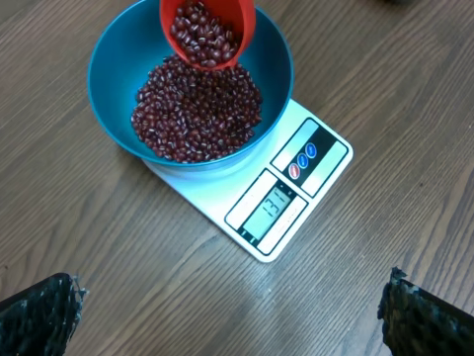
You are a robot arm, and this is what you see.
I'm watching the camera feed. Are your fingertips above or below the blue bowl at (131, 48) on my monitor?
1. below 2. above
1.
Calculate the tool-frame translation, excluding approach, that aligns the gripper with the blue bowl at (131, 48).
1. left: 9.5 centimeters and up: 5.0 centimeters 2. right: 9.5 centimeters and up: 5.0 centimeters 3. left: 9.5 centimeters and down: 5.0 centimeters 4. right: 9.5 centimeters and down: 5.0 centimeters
1.
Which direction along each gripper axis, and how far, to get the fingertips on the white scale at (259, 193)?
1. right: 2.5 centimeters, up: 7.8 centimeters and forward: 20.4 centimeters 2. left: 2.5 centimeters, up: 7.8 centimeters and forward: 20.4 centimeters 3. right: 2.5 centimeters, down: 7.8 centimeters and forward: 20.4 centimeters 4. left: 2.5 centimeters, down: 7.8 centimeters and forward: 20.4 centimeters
3.
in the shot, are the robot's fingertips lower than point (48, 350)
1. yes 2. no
2.
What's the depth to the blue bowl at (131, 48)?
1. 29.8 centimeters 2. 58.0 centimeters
1.
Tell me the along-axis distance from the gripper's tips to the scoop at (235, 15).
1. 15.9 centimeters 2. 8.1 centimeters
1.
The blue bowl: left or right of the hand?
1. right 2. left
2.
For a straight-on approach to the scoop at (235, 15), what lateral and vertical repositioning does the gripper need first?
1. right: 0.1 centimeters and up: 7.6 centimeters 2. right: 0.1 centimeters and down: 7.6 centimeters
1.
